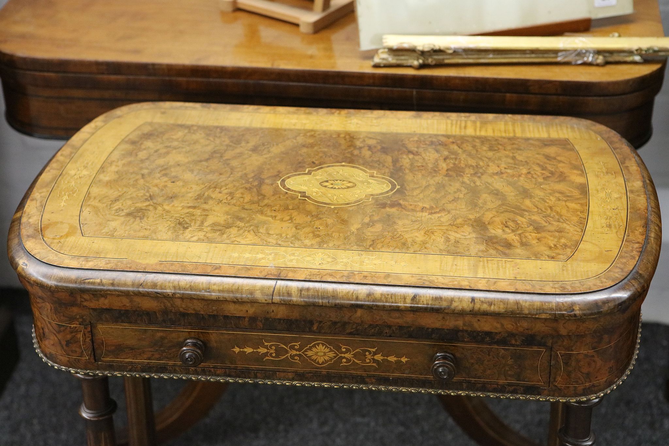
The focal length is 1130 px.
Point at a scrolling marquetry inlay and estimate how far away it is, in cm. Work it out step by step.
Position in the image: (320, 354)
Opposite edges: (232, 348), (407, 359)
Size in the image = √((407 − 232)² + (359 − 348)²) = 175 px
Actual size ≈ 16.6 cm
Depth = focal length × actual size / size in the image = 1130 × 16.6 / 175 = 107.2 cm
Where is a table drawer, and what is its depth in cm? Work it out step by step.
Position in the image: (320, 353)
Opposite edges: (93, 336), (548, 366)
Size in the image = √((548 − 93)² + (366 − 336)²) = 456 px
Actual size ≈ 43.0 cm
Depth = focal length × actual size / size in the image = 1130 × 43.0 / 456 = 106.6 cm
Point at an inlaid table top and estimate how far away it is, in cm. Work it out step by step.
Position in the image: (340, 252)
Opposite edges: (12, 242), (654, 261)
Size in the image = √((654 − 12)² + (261 − 242)²) = 642 px
Actual size ≈ 61.2 cm
Depth = focal length × actual size / size in the image = 1130 × 61.2 / 642 = 107.7 cm
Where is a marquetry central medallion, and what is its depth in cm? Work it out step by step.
Position in the image: (338, 184)
Opposite edges: (279, 184), (398, 186)
Size in the image = √((398 − 279)² + (186 − 184)²) = 119 px
Actual size ≈ 12.3 cm
Depth = focal length × actual size / size in the image = 1130 × 12.3 / 119 = 116.8 cm
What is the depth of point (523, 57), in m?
1.318
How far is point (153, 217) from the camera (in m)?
1.109
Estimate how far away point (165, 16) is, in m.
1.484
